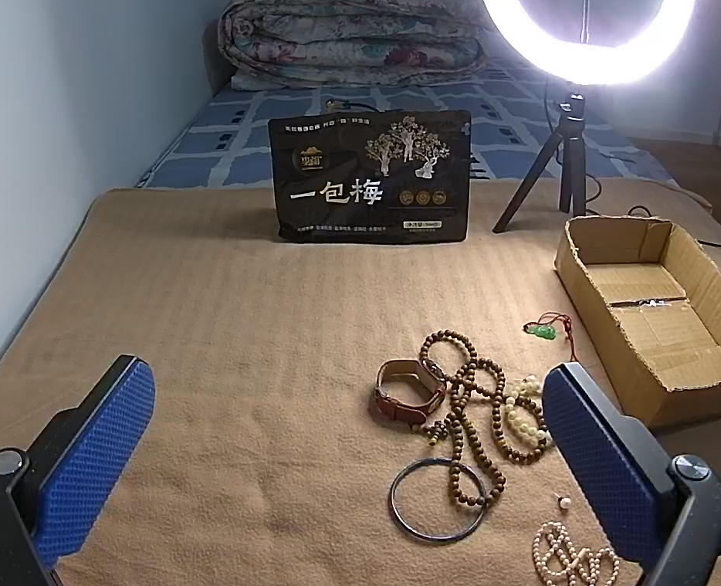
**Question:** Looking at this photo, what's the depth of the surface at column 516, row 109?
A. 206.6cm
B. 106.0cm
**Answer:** B.

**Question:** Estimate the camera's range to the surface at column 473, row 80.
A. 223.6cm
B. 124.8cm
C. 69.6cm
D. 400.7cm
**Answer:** B.

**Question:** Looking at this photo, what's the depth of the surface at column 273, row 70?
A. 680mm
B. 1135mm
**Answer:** B.

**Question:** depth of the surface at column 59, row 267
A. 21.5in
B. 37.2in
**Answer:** A.

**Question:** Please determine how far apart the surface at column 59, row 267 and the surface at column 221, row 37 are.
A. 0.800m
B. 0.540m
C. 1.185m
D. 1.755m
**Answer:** A.

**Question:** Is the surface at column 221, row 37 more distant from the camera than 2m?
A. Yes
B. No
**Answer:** B.

